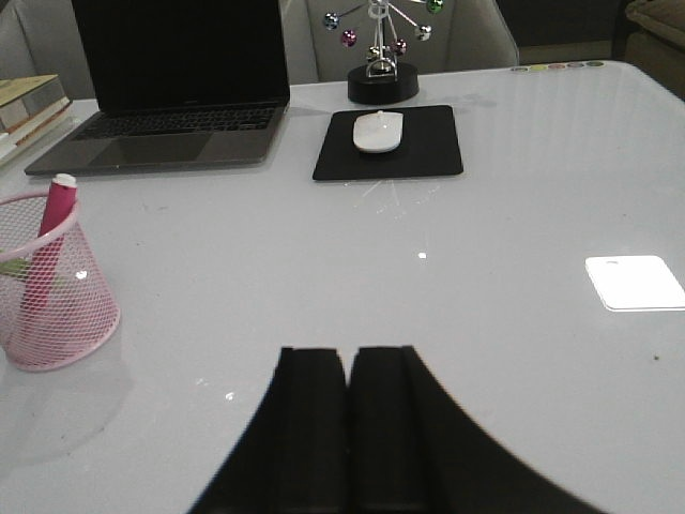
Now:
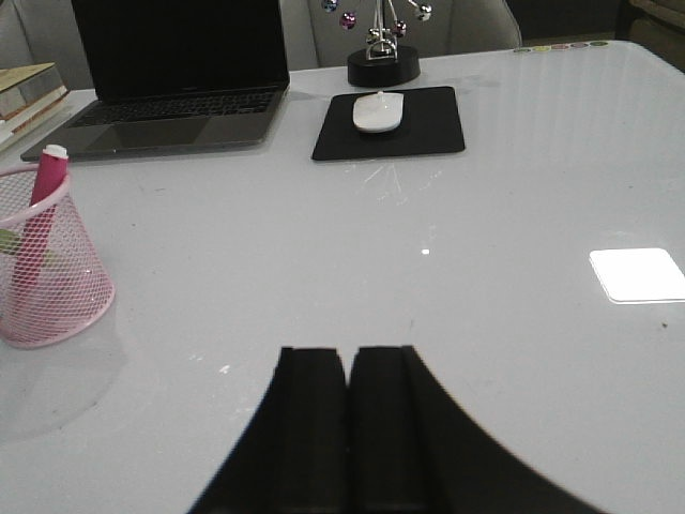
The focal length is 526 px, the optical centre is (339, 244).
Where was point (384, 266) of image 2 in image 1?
[384, 291]
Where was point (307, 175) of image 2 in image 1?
[308, 194]
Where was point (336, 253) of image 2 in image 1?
[337, 277]
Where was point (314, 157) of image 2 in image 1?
[314, 177]
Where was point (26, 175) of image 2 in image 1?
[34, 200]
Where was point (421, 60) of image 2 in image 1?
[420, 77]
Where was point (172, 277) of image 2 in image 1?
[176, 300]
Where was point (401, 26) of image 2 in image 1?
[401, 44]
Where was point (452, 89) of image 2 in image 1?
[450, 108]
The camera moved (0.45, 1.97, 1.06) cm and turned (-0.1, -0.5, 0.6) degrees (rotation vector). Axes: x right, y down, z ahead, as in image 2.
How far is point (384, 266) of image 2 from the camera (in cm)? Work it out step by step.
Same point in image 1: (384, 291)
Lens distortion: small
With the camera's turn undone = (384, 291) rotated by (0.1, 0.5, -0.6) degrees = (389, 290)
Shift in y = 290 - 266 = 24 px
Pixels from centre = 290 - 244 = 46 px
Depth = (focal length * move down - pixels from centre * move ahead) / shift = (526 * 1.97 - 46 * 1.06) / 24 = (1036.22 - 48.76) / 24 = 987.46 / 24 = 41.1 cm
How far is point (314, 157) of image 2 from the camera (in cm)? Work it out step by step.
Same point in image 1: (314, 177)
Lens distortion: small
With the camera's turn undone = (314, 177) rotated by (0.1, 0.5, -0.6) degrees = (318, 176)
Shift in y = 176 - 157 = 19 px
Pixels from centre = 176 - 244 = -68 px
Depth = (focal length * move down - pixels from centre * move ahead) / shift = (526 * 1.97 - (-68) * 1.06) / 19 = (1036.22 - (-72.08)) / 19 = 1108.3 / 19 = 58.3 cm
